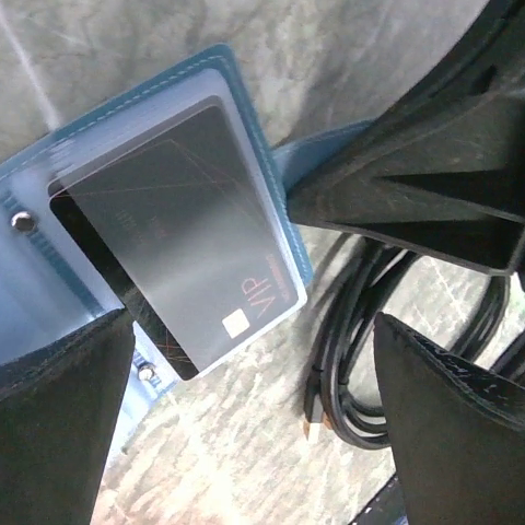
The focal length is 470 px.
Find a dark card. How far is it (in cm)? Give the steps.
Location: (162, 216)
Opposite edges: (115, 291), (257, 195)
Span in the image = sqrt((257 - 115)^2 + (291 - 195)^2) = 171 px
Actual span ≈ 5.6 cm
Depth = focal length * actual span / span in the image = 470 * 5.6 / 171 = 15.4 cm
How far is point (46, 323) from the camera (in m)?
0.140
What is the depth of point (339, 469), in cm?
30.2
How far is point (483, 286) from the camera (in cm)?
30.0
